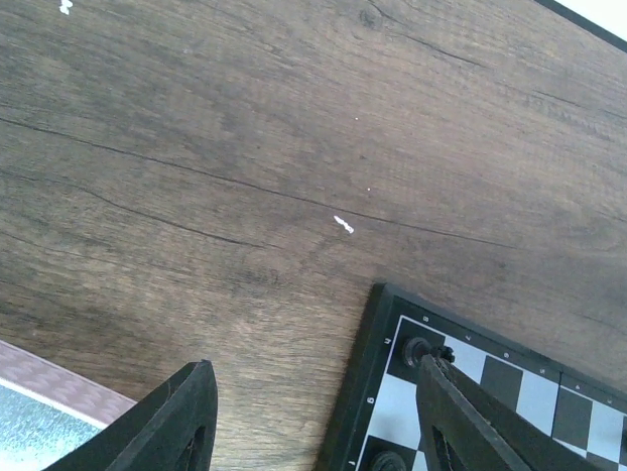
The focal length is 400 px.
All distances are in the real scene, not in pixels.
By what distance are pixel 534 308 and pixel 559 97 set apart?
0.181 meters

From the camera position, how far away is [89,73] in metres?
0.197

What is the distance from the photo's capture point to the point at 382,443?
0.665ft

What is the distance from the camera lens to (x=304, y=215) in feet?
0.743

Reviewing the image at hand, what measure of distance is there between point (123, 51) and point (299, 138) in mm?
103

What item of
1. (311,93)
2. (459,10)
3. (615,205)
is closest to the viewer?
(311,93)

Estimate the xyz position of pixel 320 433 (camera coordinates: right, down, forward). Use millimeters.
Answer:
(4, 105, 209)

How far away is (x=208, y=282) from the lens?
20.1 centimetres

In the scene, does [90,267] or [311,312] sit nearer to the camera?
[90,267]

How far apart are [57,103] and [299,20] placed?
0.147 m

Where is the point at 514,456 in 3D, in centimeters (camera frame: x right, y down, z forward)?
(2.7, 3.0, 5.3)

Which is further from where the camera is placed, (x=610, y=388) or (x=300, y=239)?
(x=610, y=388)

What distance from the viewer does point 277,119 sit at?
0.755ft

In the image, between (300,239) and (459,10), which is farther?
(459,10)

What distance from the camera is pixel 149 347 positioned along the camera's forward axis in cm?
18.6

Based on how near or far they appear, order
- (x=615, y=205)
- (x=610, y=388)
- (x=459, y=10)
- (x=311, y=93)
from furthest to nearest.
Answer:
1. (x=615, y=205)
2. (x=459, y=10)
3. (x=610, y=388)
4. (x=311, y=93)

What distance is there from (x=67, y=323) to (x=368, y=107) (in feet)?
0.676

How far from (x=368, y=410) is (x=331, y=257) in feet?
0.276

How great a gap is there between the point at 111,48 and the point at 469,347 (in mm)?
257

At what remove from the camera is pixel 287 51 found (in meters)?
0.240

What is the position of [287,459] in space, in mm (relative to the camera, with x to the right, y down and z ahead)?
(-13, 115, 201)

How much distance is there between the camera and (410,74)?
0.272 m

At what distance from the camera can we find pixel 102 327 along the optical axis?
0.593 feet
